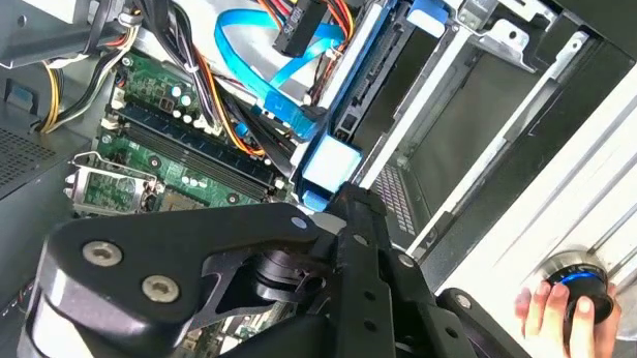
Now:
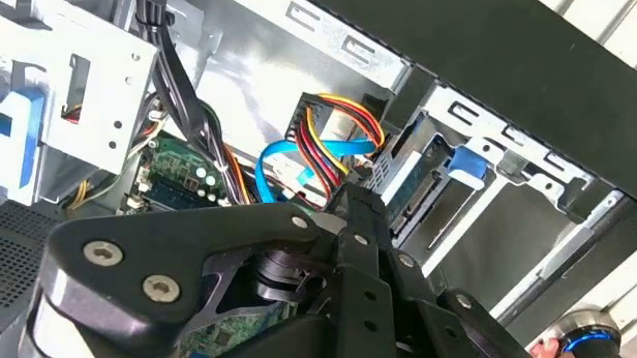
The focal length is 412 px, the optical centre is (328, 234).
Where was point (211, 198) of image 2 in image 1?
[187, 119]
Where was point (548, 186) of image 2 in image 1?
[512, 35]
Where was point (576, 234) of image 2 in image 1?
[542, 86]
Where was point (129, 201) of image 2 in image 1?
[103, 121]
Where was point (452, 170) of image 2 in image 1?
[412, 14]
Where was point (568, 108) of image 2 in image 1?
out of view
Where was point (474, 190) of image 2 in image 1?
[436, 45]
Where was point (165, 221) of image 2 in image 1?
on the gripper
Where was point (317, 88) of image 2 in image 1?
hidden
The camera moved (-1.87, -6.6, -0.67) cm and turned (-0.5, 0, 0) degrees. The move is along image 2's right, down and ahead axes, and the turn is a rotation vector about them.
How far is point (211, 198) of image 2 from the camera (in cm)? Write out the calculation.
Match in image 1: (187, 119)
Lens distortion: small
Without the rotation = (187, 119) rotated by (0.5, 0, 0) degrees = (187, 115)
Parallax in y = 115 - 198 = -83 px
Pixels from centre = 115 - 234 = -119 px
Depth = (focal length * move down - pixels from centre * move ahead) / parallax = (412 * (-6.6) - (-119) * (-0.67)) / (-83) = (-2719.2 - 79.73) / (-83) = -2798.93 / (-83) = 33.7 cm
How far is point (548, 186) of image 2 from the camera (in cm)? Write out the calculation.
Match in image 1: (512, 35)
Lens distortion: small
Without the rotation = (512, 35) rotated by (0.5, 0, 0) degrees = (513, 31)
Parallax in y = 31 - 186 = -155 px
Pixels from centre = 31 - 234 = -203 px
Depth = (focal length * move down - pixels from centre * move ahead) / parallax = (412 * (-6.6) - (-203) * (-0.67)) / (-155) = (-2719.2 - 136.01) / (-155) = -2855.21 / (-155) = 18.4 cm
